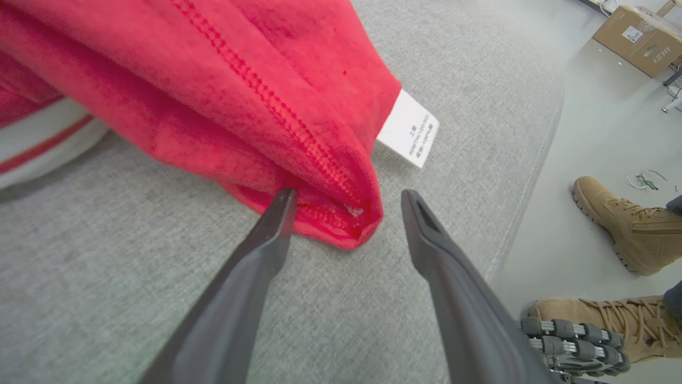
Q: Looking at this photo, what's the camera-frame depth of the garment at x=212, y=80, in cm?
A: 6.6
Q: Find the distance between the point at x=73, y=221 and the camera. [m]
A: 0.080
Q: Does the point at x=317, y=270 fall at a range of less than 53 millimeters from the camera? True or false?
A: false
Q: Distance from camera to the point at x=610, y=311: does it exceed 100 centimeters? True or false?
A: false
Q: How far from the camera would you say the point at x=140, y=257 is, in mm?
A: 82
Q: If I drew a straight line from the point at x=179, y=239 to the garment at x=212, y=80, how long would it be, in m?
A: 0.055
